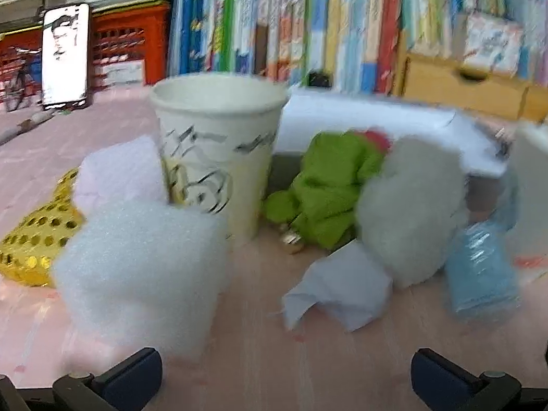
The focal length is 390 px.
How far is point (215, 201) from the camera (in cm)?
20.1
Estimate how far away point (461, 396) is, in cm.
9.9
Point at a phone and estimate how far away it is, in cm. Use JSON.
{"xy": [64, 26], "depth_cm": 41.3}
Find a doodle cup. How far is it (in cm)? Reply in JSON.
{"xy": [218, 122], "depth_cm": 17.0}
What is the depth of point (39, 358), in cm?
14.7
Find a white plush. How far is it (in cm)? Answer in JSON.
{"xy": [411, 209], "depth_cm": 18.3}
